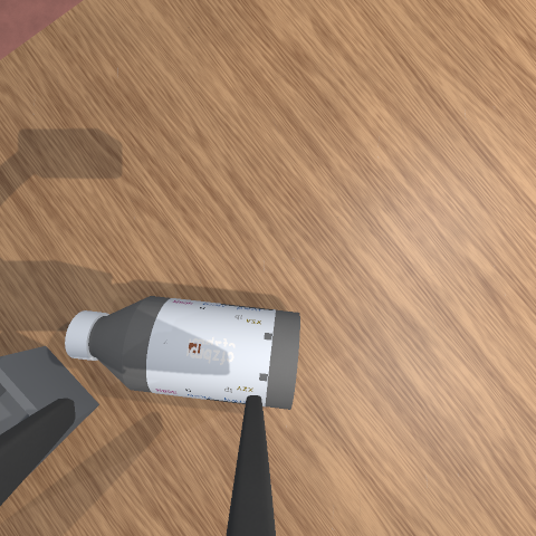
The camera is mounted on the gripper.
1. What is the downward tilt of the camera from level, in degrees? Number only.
86
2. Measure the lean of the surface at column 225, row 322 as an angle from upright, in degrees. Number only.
45
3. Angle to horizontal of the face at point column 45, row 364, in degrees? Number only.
90
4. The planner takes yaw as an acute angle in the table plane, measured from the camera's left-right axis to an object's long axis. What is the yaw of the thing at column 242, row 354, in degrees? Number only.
6
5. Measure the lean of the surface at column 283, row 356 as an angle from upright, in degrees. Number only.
77
